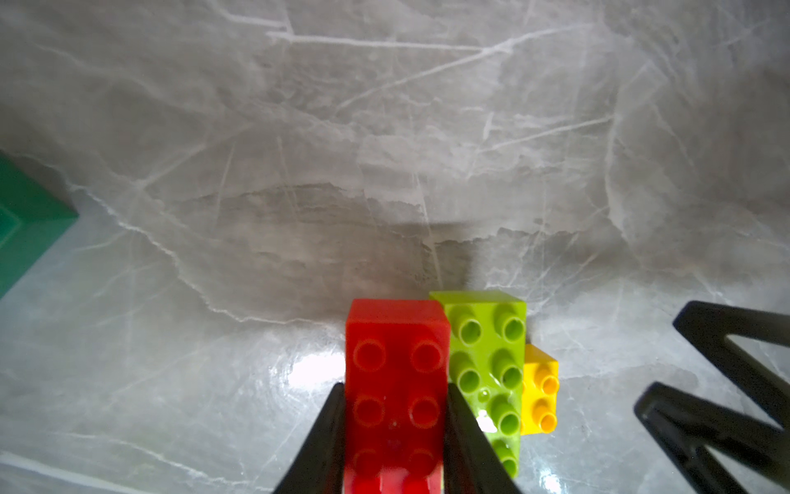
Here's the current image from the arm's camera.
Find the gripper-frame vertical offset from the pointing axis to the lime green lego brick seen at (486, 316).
up: 17 mm
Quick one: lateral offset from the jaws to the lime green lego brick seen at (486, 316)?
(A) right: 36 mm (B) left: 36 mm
A
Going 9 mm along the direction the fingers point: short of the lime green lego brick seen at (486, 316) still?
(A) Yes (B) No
A
